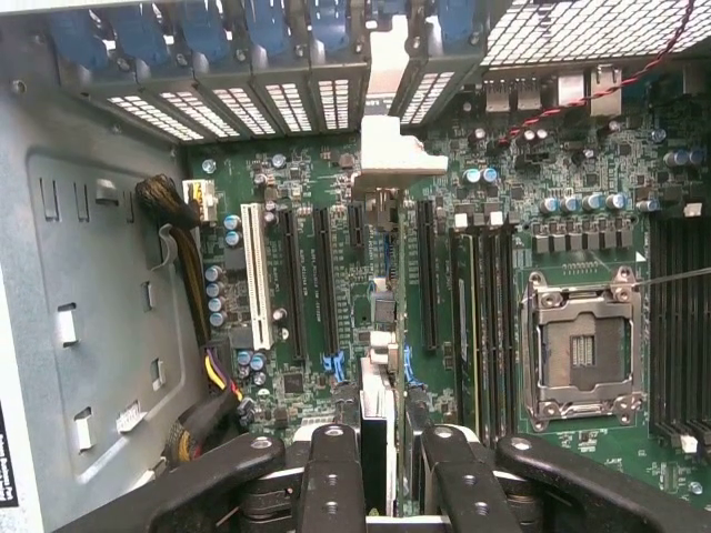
[request] Compare the depth of the green motherboard at pixel 443,332 and the spot at pixel 569,47; which is closer to the camera?
[reply] The spot at pixel 569,47
[request] Compare the depth of the spot at pixel 578,77 and the spot at pixel 656,261; which is closer to the camera?
[reply] The spot at pixel 578,77
[request] Compare the depth of the spot at pixel 151,185 and the empty cpu socket at pixel 583,350; which is closer to the camera?
[reply] The spot at pixel 151,185
[request] Compare the depth of the spot at pixel 248,284 and the spot at pixel 121,451; which is closer to the camera?
[reply] The spot at pixel 121,451
[request] does the spot at pixel 329,210 exceed 5 inches in distance from the camera
Answer yes or no.
[reply] Yes
[request] The green motherboard at pixel 443,332 from the spot at pixel 569,47, distance?
[reply] Approx. 6.5 inches
